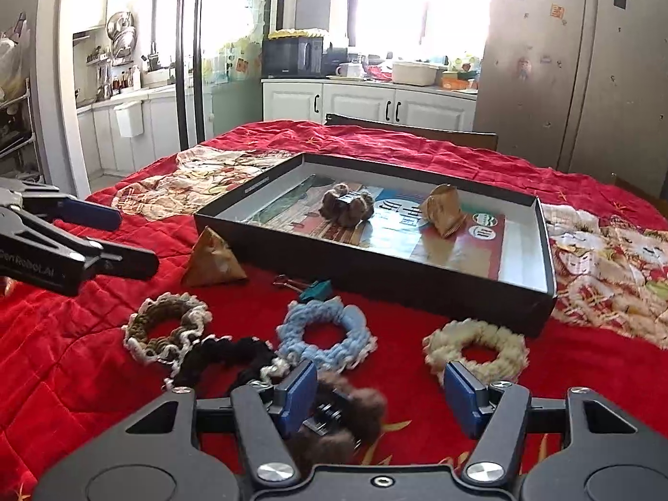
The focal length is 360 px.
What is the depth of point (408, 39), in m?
1.97
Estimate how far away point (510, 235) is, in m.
0.38
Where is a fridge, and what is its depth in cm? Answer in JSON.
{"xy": [584, 70], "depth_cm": 108.9}
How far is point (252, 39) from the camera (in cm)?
188.8
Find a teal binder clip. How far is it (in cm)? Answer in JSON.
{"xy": [315, 290], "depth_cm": 27.8}
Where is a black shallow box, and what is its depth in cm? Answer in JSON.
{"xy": [421, 285], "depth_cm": 26.3}
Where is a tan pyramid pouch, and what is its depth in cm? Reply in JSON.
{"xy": [443, 209], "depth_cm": 36.3}
